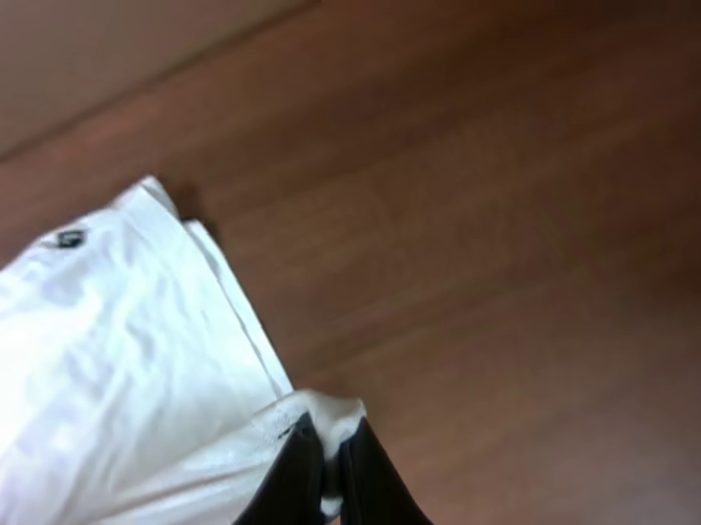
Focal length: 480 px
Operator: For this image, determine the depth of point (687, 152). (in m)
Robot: Point (687, 152) sits about 0.318 metres away.
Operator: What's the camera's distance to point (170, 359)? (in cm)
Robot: Depth: 31.9 centimetres.
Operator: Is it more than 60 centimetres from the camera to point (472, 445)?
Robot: no
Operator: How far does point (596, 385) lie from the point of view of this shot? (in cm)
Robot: Somewhere near 29.9 centimetres.
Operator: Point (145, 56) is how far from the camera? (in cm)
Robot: Roughly 32.6 centimetres.
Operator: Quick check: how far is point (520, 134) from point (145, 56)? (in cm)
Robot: Just about 26.7 centimetres.
